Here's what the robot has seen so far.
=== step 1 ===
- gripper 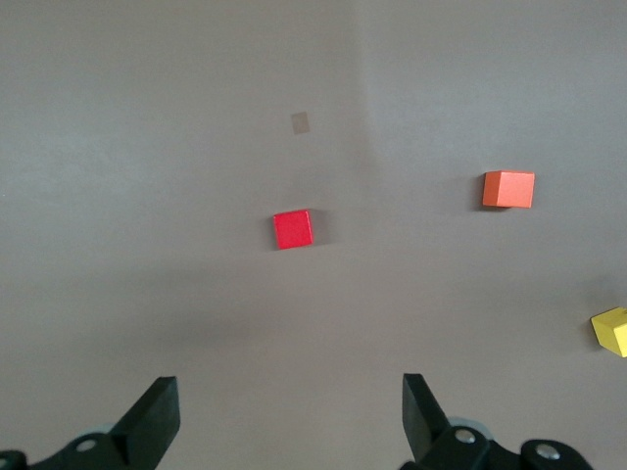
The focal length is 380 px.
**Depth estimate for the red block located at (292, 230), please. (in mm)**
about 534 mm

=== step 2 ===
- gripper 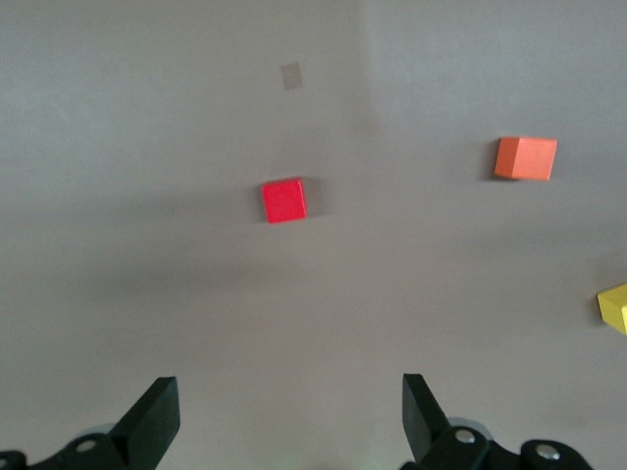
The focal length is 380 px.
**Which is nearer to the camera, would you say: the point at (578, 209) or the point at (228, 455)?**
the point at (578, 209)

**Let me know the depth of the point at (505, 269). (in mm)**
about 551 mm

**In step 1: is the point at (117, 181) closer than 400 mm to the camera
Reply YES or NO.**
NO

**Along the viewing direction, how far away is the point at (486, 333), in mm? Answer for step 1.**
about 595 mm

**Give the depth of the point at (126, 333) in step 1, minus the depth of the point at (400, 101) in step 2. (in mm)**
111 mm

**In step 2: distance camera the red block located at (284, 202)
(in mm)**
about 477 mm

